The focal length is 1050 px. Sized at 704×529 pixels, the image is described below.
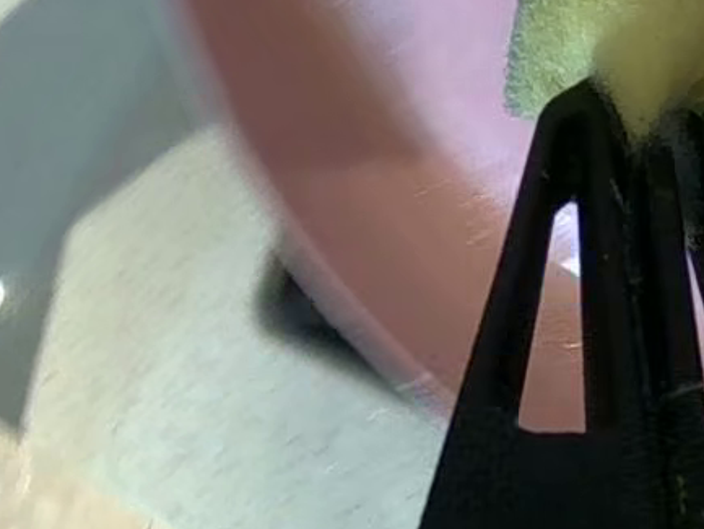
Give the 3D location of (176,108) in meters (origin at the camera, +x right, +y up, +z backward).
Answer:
(-0.080, 0.074, -0.503)

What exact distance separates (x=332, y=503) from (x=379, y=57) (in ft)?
0.908

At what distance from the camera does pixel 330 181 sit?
20.4 centimetres

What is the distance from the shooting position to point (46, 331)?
54.1 centimetres

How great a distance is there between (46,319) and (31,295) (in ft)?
0.054

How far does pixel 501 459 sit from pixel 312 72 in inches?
5.15

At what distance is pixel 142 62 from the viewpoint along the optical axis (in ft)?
1.701

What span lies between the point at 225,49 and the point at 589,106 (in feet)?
0.330

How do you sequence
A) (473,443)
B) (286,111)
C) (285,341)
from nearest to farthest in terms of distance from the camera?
(473,443)
(286,111)
(285,341)

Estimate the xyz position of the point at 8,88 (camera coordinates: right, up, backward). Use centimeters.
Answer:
(-17.5, 9.2, -57.0)

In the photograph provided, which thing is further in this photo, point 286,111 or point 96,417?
point 96,417

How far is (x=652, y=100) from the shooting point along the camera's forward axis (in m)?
0.108

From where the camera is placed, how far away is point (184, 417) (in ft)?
1.603

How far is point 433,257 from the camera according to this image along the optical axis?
0.678ft

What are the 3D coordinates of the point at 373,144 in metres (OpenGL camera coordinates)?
(0.004, 0.024, -0.205)

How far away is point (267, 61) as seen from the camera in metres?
0.196

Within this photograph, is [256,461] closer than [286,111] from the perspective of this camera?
No

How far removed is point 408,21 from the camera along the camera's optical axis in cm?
19.5

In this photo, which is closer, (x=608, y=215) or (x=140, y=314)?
(x=608, y=215)

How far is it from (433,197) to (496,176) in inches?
0.52

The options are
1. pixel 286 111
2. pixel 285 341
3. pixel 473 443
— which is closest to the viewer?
pixel 473 443

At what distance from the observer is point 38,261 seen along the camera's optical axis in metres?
0.548

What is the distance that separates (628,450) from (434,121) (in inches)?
5.26
